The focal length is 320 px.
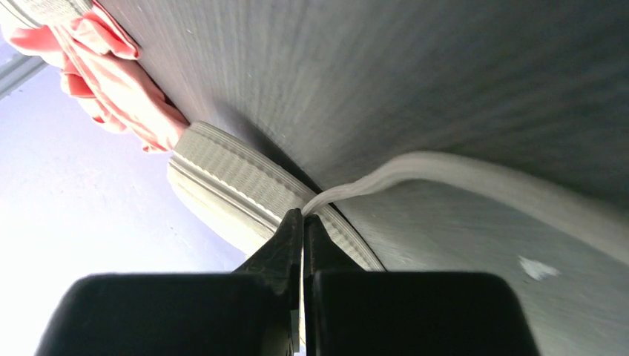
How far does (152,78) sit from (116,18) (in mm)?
145

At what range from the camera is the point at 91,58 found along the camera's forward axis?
0.333 m

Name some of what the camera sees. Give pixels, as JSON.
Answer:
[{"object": "lace strand", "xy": [445, 167]}]

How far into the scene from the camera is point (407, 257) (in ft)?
0.447

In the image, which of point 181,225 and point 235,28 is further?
point 181,225

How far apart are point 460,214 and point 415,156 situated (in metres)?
0.018

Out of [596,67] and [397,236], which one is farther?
[397,236]

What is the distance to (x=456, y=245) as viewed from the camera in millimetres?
88

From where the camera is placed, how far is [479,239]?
0.075m

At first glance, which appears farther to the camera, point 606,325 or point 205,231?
point 205,231

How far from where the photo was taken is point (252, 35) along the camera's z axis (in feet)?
0.271

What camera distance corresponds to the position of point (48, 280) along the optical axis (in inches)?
23.64

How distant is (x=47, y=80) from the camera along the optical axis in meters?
0.614

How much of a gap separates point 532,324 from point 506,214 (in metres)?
0.052

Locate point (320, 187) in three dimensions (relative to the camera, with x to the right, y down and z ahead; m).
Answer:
(0.005, 0.003, 0.155)

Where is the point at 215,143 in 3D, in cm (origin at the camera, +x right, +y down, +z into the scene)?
(-4.6, -1.9, 15.6)

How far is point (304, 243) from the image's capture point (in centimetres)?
11.0
